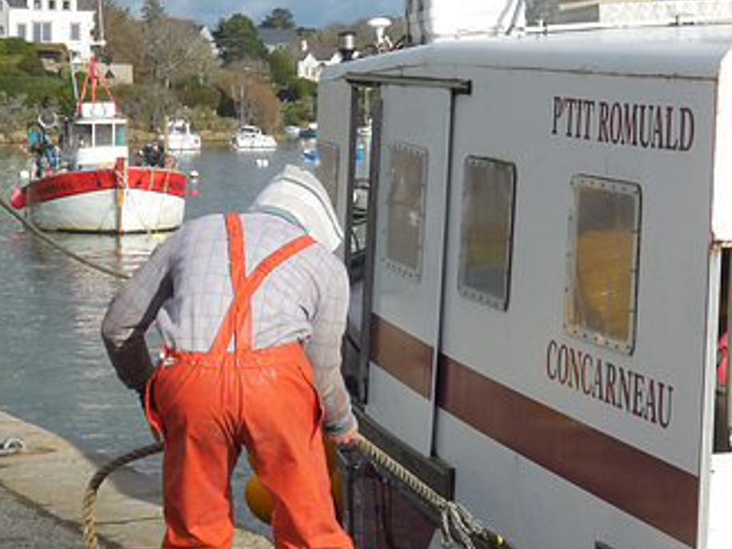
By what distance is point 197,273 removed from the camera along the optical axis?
4.95 meters

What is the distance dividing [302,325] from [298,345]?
0.21ft

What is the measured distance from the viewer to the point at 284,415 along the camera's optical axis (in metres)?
4.90

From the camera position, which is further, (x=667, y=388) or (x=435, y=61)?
(x=435, y=61)

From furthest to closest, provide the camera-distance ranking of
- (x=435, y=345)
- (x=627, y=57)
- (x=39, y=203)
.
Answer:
(x=39, y=203)
(x=435, y=345)
(x=627, y=57)

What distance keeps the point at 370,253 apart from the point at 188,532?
422 cm

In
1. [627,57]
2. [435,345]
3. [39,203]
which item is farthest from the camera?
[39,203]

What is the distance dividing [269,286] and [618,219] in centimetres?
161

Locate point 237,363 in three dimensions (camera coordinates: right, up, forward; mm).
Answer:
(-380, -264, 4867)

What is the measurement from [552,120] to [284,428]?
227 cm

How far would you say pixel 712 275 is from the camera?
5.31m

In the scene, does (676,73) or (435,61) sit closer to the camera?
(676,73)

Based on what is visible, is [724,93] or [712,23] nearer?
[724,93]

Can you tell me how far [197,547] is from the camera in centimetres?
500

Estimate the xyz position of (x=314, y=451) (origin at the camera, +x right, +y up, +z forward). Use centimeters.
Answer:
(-16, -54, 500)

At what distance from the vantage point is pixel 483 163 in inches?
292

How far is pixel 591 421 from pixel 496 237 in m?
1.31

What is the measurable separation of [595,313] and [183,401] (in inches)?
77.0

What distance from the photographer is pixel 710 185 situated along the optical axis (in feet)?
17.3

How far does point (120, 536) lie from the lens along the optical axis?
7694 mm

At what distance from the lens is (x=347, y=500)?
998cm

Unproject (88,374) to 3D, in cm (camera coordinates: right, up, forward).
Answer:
(-360, -130, 2140)

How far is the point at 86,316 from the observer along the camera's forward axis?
2728 centimetres
